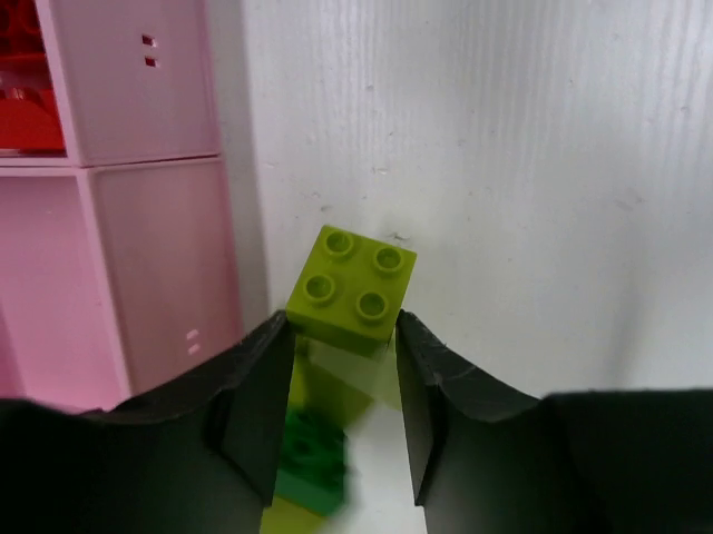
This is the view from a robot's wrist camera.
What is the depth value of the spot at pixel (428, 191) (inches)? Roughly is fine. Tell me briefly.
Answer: The depth is 7 inches.
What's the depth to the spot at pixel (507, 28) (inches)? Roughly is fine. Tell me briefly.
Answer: Maybe 6 inches.
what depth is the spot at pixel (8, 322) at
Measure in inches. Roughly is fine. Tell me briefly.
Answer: It's roughly 10 inches from the lens.
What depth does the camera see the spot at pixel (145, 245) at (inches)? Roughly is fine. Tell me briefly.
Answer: 6 inches, roughly.
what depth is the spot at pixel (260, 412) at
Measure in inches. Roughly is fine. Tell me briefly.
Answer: Looks like 4 inches.
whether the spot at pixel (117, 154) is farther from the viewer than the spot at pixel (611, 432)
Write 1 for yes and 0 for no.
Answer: 1
